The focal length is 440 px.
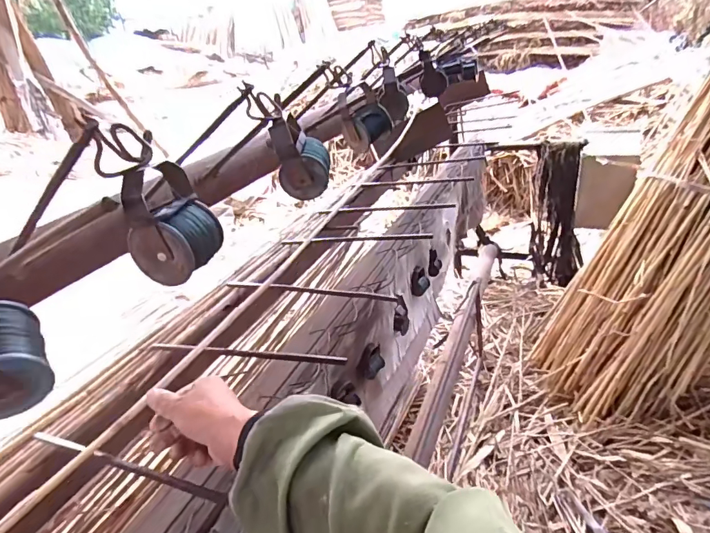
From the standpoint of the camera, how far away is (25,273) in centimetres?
44.7

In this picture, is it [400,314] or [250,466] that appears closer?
[250,466]

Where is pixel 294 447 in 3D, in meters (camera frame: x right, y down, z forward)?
(-0.043, 0.128, 0.316)

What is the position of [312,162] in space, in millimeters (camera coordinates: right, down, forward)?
(-39, -98, 417)

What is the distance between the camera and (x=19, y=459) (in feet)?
1.54

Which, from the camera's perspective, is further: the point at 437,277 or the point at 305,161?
the point at 437,277

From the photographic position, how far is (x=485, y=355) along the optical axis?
1.79 m

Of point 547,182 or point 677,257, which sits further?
point 547,182

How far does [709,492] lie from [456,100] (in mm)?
1535

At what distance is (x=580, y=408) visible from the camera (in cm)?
146.3

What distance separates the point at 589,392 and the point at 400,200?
0.89 m

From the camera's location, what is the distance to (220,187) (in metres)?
0.72

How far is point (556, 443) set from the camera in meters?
1.37

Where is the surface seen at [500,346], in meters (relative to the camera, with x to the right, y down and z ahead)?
(0.602, 0.328, 1.822)

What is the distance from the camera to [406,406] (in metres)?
1.56

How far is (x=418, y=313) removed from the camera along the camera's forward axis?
49.14 inches

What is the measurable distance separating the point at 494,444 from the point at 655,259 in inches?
29.30

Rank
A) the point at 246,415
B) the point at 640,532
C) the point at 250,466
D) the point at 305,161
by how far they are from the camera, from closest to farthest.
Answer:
the point at 250,466 < the point at 246,415 < the point at 305,161 < the point at 640,532

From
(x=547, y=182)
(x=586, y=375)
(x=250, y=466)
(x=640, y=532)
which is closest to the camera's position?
(x=250, y=466)

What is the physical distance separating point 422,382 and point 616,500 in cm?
70.6

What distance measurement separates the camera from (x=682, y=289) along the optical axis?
49.07 inches

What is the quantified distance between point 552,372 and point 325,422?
4.829 feet

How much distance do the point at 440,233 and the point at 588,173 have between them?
2.683 feet
